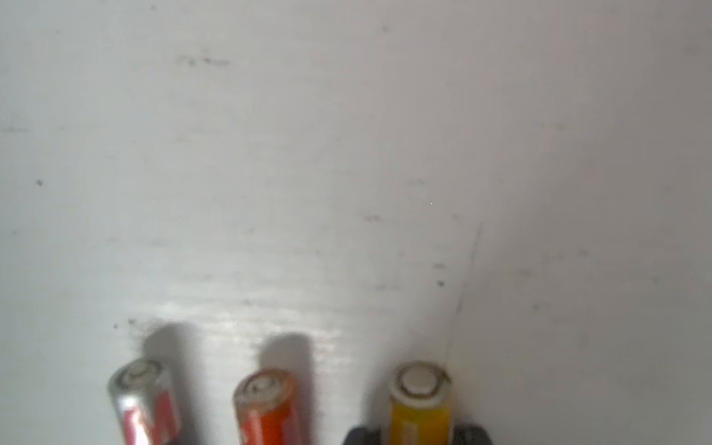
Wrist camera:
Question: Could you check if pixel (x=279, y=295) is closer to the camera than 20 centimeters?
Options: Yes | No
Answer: Yes

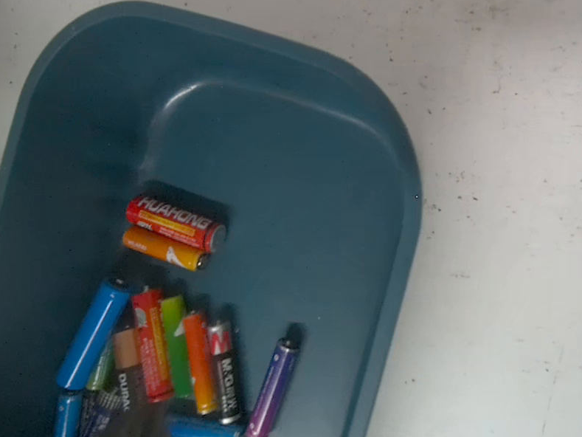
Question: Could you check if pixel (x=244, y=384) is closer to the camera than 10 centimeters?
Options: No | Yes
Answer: No

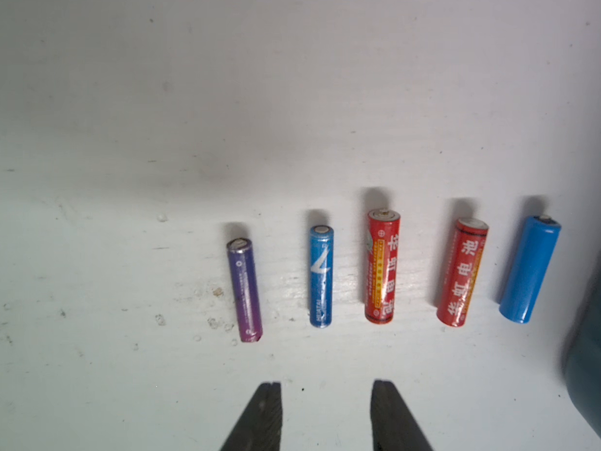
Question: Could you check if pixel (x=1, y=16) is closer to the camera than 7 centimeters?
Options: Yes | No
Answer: No

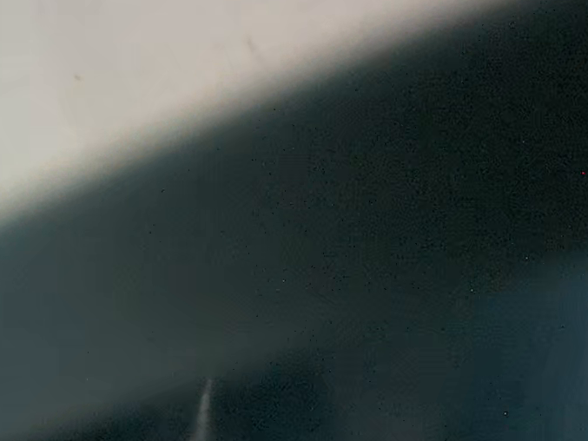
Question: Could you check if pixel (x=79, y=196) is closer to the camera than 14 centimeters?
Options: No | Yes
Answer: Yes

